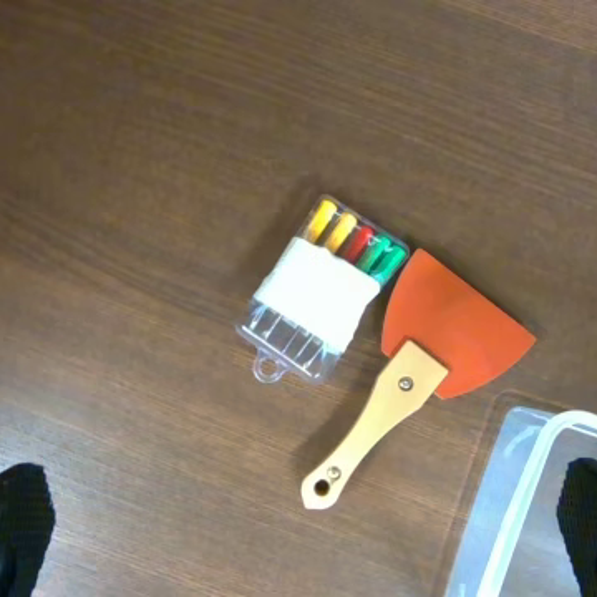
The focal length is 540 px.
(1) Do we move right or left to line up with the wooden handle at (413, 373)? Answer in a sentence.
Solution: To center on the wooden handle, the arm must translate right.
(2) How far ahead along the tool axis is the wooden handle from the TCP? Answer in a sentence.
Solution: The along-axis distance from the fingertips to the wooden handle works out to 23 cm.
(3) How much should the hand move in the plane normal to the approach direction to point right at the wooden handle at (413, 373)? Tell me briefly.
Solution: Move the gripper 7 cm right and 13 cm down.
